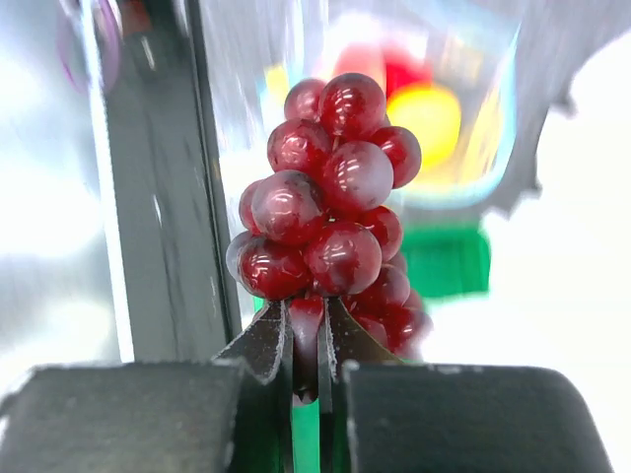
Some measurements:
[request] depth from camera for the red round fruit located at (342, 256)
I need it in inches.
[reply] 4.1
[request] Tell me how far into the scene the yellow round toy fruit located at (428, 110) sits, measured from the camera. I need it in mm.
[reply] 356
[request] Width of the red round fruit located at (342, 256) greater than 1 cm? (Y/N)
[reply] Y
